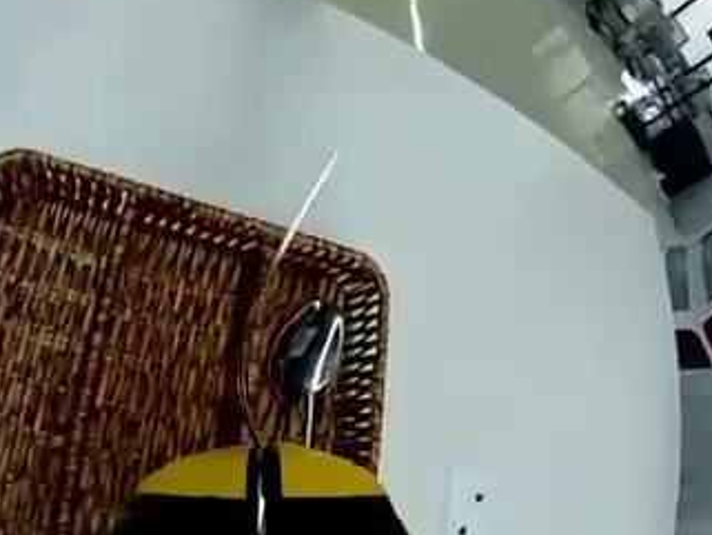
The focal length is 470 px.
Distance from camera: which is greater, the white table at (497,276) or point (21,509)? the white table at (497,276)
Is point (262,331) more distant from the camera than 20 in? nope
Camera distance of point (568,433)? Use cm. 46.9 cm
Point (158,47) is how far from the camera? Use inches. 13.1 in
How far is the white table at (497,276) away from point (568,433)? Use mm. 203 mm
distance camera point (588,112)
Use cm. 319.5 cm
